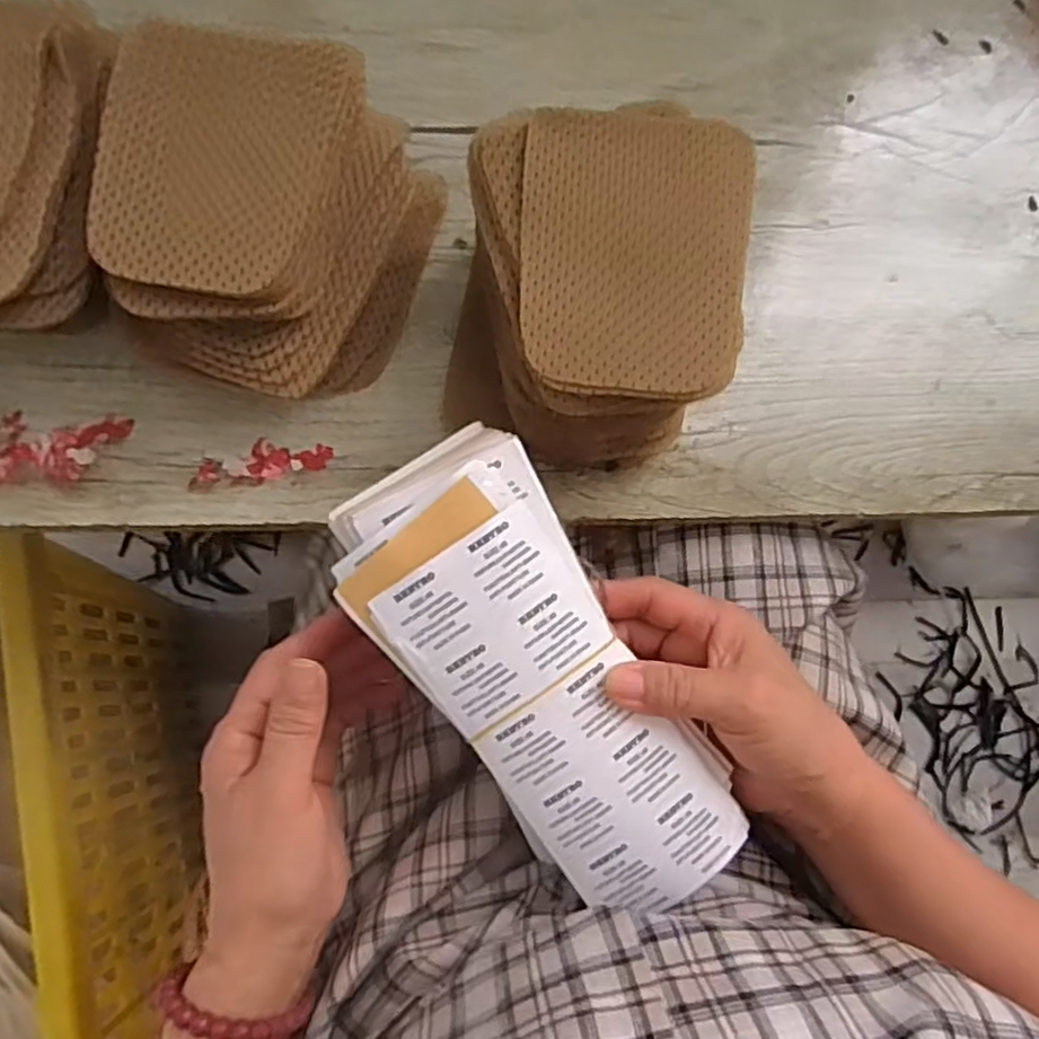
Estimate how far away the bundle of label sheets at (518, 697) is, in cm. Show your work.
Edges: (397, 470), (676, 906)
Actual size ≈ 21.6 cm
Apparent size = √((676 − 397)² + (906 − 470)²) = 518 px
Focal length ≈ 780 px
Distance = focal length × actual size ÷ apparent size = 780 × 21.6 ÷ 518 = 32.5 cm
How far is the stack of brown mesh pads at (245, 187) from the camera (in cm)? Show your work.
Edges: (266, 37), (266, 396)
Actual size ≈ 16.6 cm
Apparent size = 396 − 37 = 359 px
Distance = focal length × actual size ÷ apparent size = 780 × 16.6 ÷ 359 = 36.1 cm
